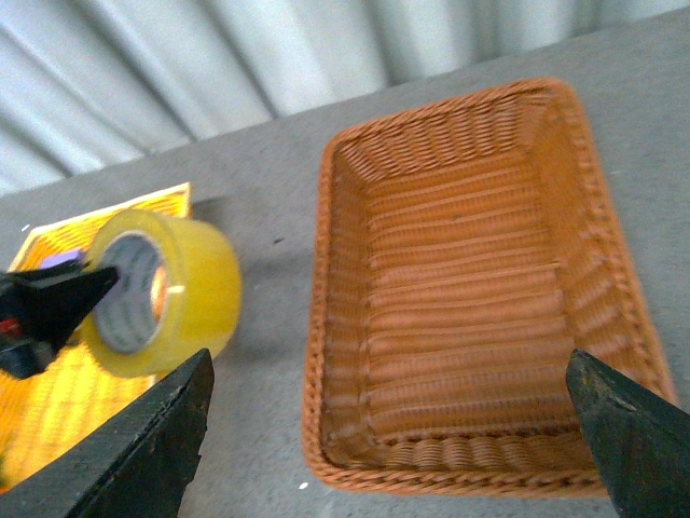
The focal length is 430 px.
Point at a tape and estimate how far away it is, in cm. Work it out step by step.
Location: (137, 335)
Edges: (157, 372), (167, 216)
Size in the image = √((167 − 157)² + (372 − 216)²) = 156 px
Real size ≈ 9.7 cm
Depth = focal length × real size ÷ size in the image = 430 × 9.7 ÷ 156 = 26.7 cm
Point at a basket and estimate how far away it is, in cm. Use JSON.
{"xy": [472, 258], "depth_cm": 39.6}
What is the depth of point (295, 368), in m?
0.421
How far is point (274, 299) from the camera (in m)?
0.470
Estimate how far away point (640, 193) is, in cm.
37.8
